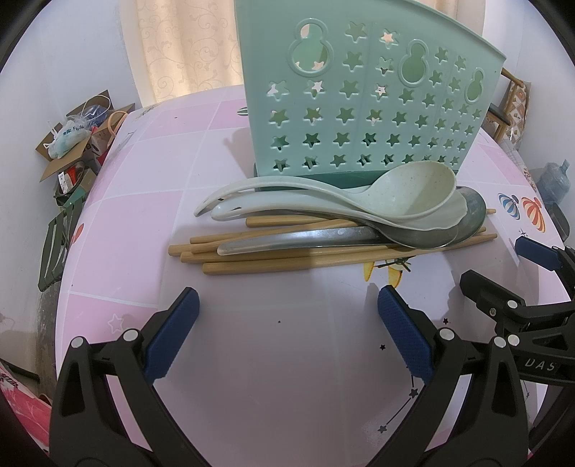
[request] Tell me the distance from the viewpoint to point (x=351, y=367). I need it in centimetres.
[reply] Around 10.5cm.
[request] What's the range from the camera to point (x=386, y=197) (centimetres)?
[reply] Around 14.2cm.
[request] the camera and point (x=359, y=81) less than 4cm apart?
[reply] No.
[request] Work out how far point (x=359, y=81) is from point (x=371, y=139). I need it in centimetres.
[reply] Around 4.4cm.
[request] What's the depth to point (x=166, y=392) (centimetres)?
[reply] Around 9.1cm.
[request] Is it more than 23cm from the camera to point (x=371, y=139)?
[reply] No.
